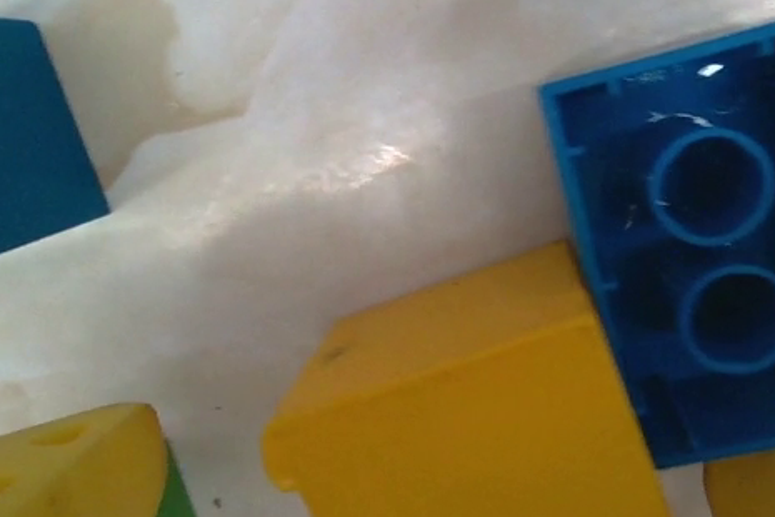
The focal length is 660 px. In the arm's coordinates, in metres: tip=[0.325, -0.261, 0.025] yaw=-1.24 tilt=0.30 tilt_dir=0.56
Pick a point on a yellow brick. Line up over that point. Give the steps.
Yellow brick: at (472, 447)
Going straight down, the gripper lands at: (434, 441)
Error right in the picture ≈ 0.005 m
Error up in the picture ≈ 0.012 m
Picture right, in the arm's axes = (cos(yaw), sin(yaw)) = (cos(-1.24), sin(-1.24)) = (0.325, -0.946)
Picture up, in the arm's axes = (-sin(yaw), cos(yaw)) = (0.946, 0.325)
Move = error right × picture right + error up × picture up = 0.005 × (0.325, -0.946) + 0.012 × (0.946, 0.325) = (0.013, -0.001) m
Goal = tip + move = (0.325, -0.261) + (0.013, -0.001) = (0.338, -0.262) m
Length of the move = √(0.013² + (-0.001)²) = 0.013 m
Lined up before the move (within 0.02 m)? 0.013 < 0.02, so yes
